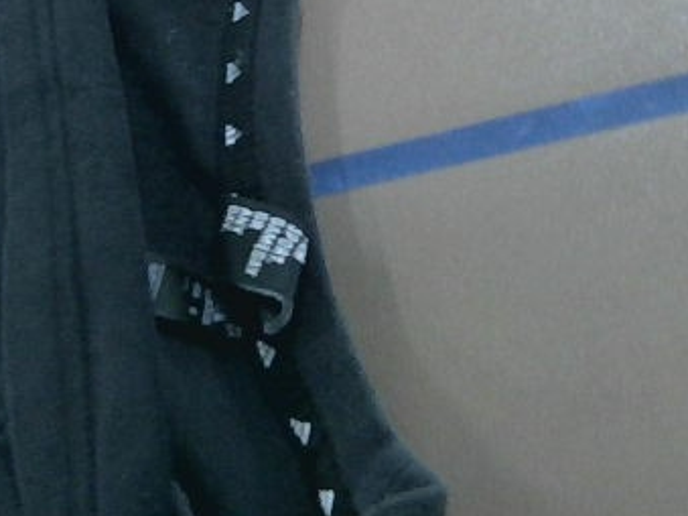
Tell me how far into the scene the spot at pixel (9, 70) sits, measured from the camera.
21.9 centimetres
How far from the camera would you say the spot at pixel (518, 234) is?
22.8 centimetres
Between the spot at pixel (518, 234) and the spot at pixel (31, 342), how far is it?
11.5 centimetres
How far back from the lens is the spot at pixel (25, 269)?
20.3 centimetres
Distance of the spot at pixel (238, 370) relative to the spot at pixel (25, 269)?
5.2 centimetres
